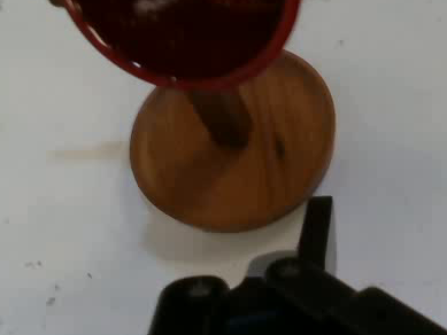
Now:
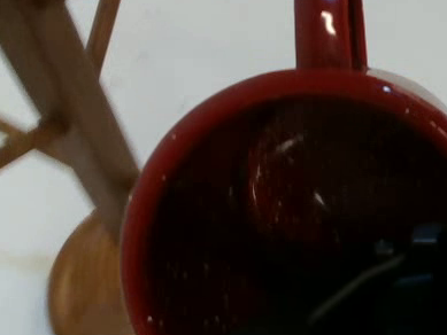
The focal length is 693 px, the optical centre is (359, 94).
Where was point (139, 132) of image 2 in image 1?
hidden
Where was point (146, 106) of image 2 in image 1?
out of view
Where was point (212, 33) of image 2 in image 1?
out of view
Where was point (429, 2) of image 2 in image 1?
out of view
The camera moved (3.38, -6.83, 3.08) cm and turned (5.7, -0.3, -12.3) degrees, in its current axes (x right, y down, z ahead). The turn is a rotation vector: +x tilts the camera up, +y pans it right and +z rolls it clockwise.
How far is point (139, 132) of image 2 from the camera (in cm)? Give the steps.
Same point in image 1: hidden, so can't triangulate
Depth by eye ≈ 56.3 cm
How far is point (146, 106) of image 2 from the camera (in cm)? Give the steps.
Same point in image 1: out of view, so can't triangulate
Depth by eye ≈ 58.2 cm
